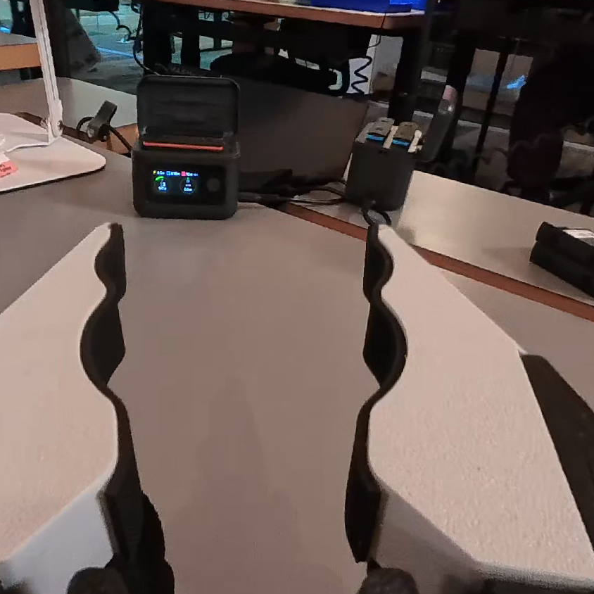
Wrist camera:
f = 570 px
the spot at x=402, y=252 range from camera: 12.1 cm
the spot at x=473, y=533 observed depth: 6.8 cm
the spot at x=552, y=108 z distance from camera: 163.1 cm
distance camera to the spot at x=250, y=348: 28.3 cm
